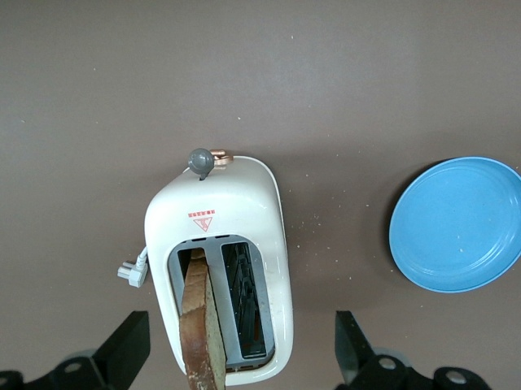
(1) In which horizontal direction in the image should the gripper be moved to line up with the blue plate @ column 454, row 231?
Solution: Right.
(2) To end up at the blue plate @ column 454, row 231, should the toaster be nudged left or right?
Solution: Right.
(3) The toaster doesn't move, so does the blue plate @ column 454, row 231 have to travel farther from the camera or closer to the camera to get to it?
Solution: Closer.
